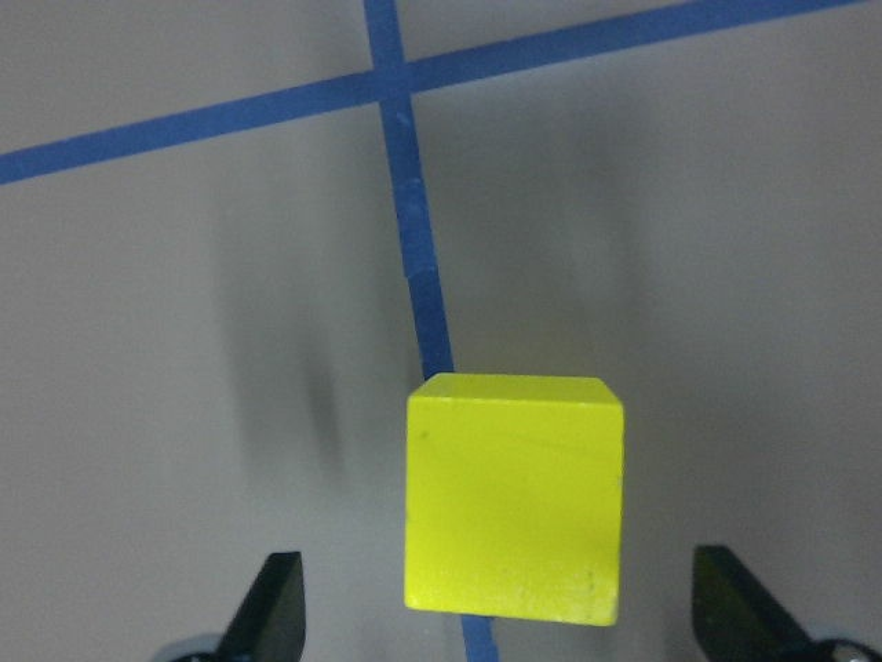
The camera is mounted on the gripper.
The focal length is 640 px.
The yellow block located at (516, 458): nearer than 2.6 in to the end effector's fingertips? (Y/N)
Y
